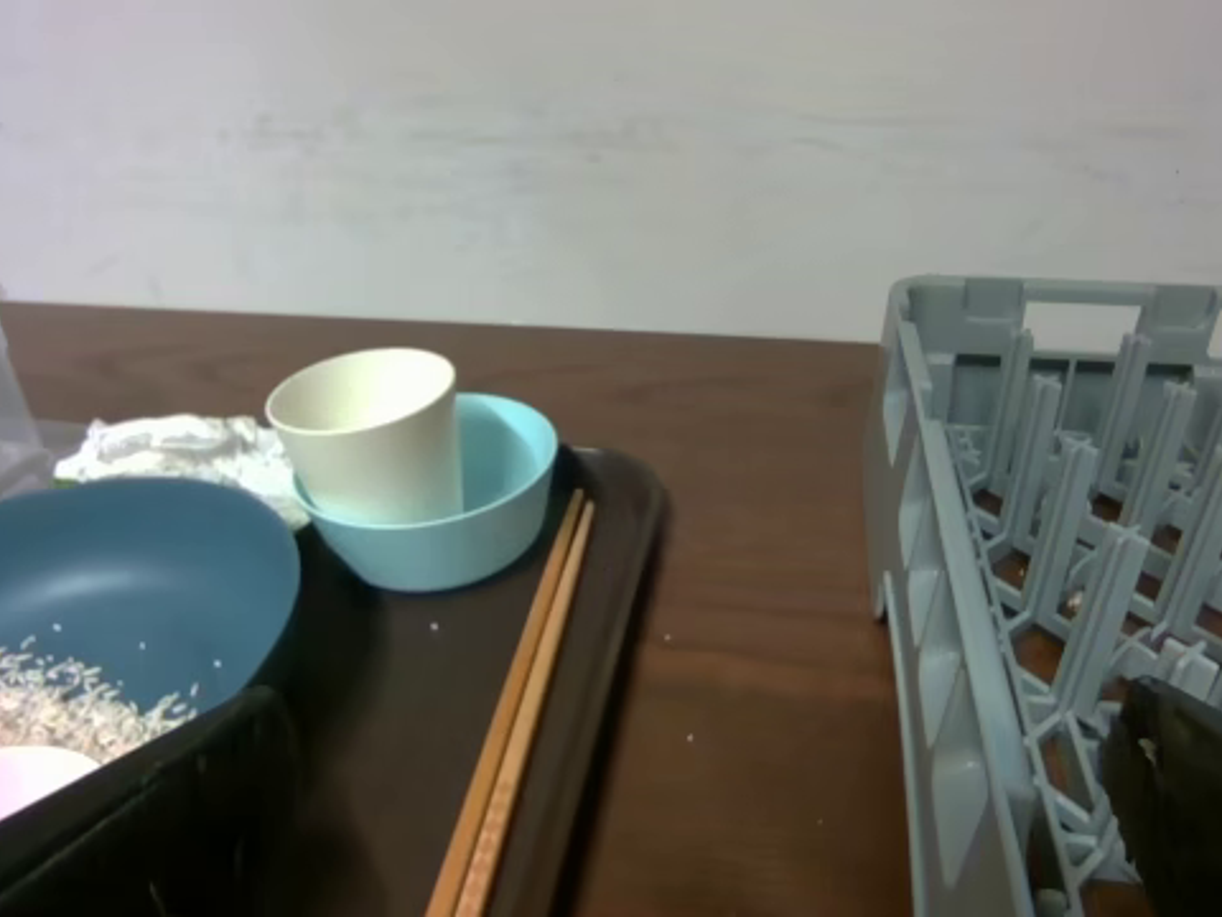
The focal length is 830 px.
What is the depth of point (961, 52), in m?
0.51
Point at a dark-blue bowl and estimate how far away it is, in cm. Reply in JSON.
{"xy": [123, 584], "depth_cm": 35.0}
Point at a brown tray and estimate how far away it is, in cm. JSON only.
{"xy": [378, 701], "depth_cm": 31.4}
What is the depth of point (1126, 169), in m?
0.53
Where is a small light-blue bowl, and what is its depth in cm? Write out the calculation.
Pixel: (472, 518)
Endpoints: (359, 576), (554, 428)
Size in pixels = √((554 - 359)² + (576 - 428)²) = 245 px
True size ≈ 10.9 cm
Distance = focal length × true size / size in pixels = 830 × 10.9 / 245 = 36.9 cm
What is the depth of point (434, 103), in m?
0.57
